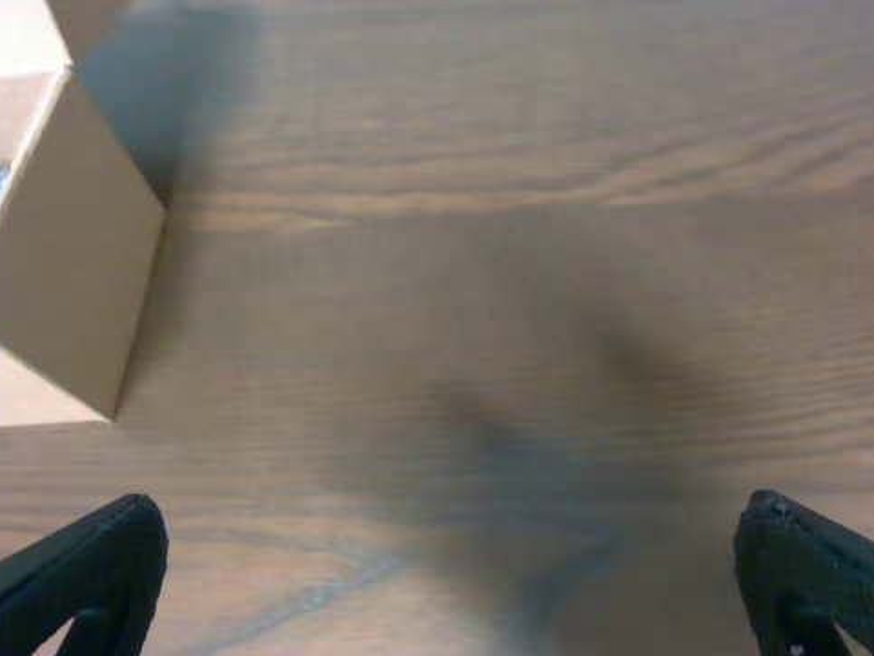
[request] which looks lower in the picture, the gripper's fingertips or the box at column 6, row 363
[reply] the gripper's fingertips
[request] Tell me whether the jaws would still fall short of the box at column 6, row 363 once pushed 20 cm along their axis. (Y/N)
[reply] N
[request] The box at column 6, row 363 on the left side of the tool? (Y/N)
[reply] Y
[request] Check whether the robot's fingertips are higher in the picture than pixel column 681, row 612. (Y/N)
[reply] Y
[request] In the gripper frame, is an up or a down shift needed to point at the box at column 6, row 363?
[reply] down
